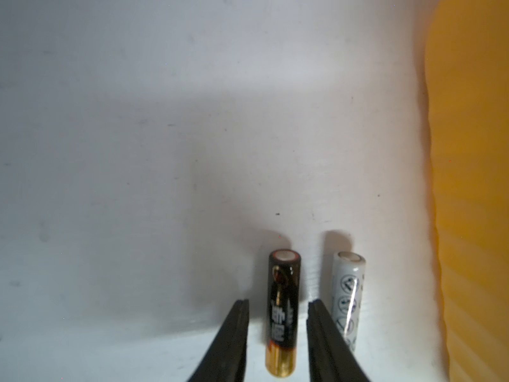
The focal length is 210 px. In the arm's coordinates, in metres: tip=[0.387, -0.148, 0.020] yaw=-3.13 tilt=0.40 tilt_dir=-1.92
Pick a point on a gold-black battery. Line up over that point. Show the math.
Gold-black battery: at (283, 260)
Going straight down, the gripper lands at: (280, 308)
Error right in the picture ~ 0.000 m
Error up in the picture ~ 0.023 m
Picture right, in the arm's axes = (cos(yaw), sin(yaw)) = (cos(-3.13), sin(-3.13)) = (-1.000, -0.012)
Picture up, in the arm's axes = (-sin(yaw), cos(yaw)) = (0.012, -1.000)
Move = error right * picture right + error up * picture up = 0.000 * (-1.000, -0.012) + 0.023 * (0.012, -1.000) = (0.000, -0.023) m
Target = tip + move = (0.387, -0.148) + (0.000, -0.023) = (0.387, -0.171) m
Distance to move = sqrt(0.000**2 + (-0.023)**2) = 0.023 m
Lined up before moving (within 0.02 m)? 0.023 >= 0.02, so no
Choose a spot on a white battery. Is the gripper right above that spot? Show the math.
White battery: at (349, 263)
Going straight down, the gripper lands at: (280, 308)
Error right in the picture ~ 0.028 m
Error up in the picture ~ 0.021 m
Picture right, in the arm's axes = (cos(yaw), sin(yaw)) = (cos(-3.13), sin(-3.13)) = (-1.000, -0.012)
Picture up, in the arm's axes = (-sin(yaw), cos(yaw)) = (0.012, -1.000)
Move = error right * picture right + error up * picture up = 0.028 * (-1.000, -0.012) + 0.021 * (0.012, -1.000) = (-0.028, -0.021) m
Target = tip + move = (0.387, -0.148) + (-0.028, -0.021) = (0.359, -0.169) m
Distance to move = sqrt((-0.028)**2 + (-0.021)**2) = 0.035 m
Lined up (within 0.02 m)? 0.035 >= 0.02, so no
